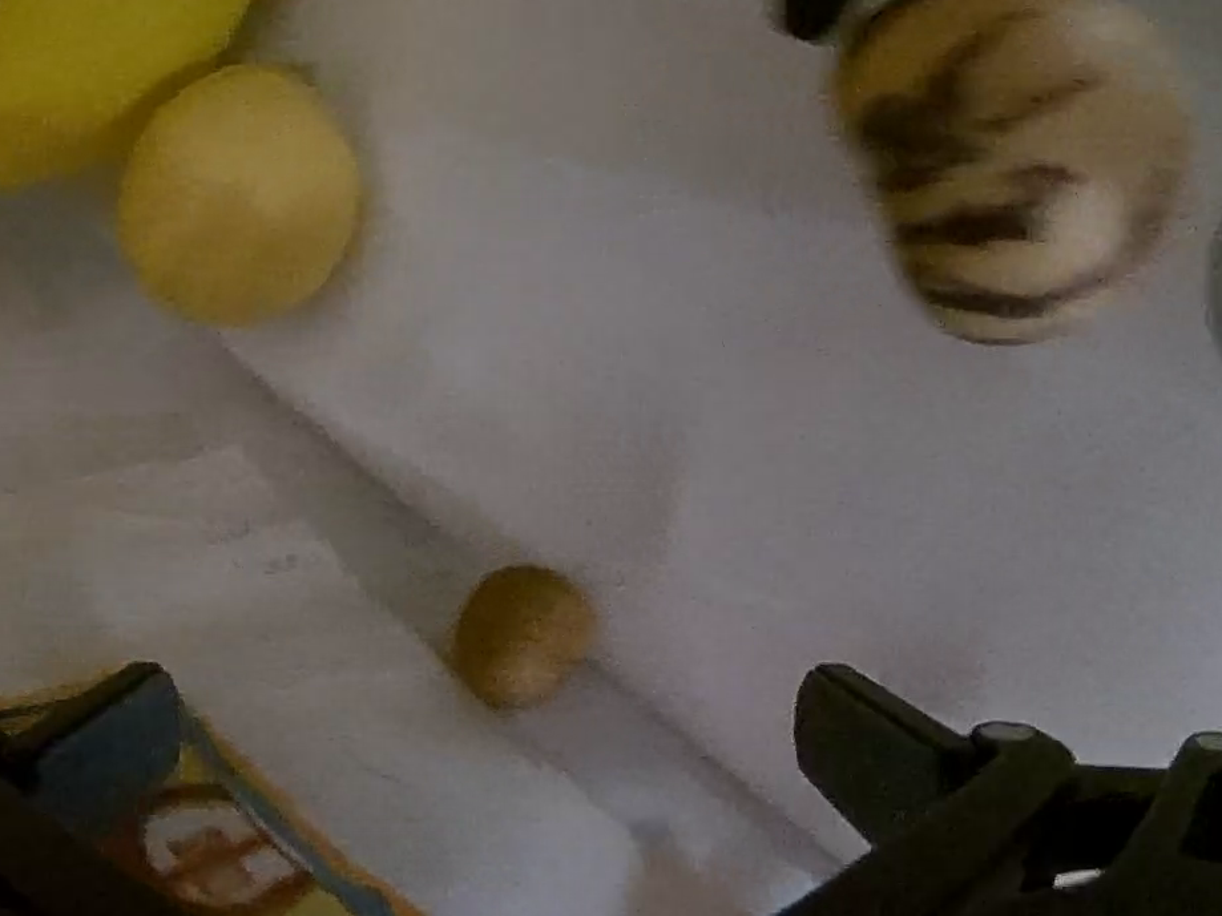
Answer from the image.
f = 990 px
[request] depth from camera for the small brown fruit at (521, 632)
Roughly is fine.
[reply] 210 mm.
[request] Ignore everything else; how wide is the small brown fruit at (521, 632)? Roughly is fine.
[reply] 30 mm.
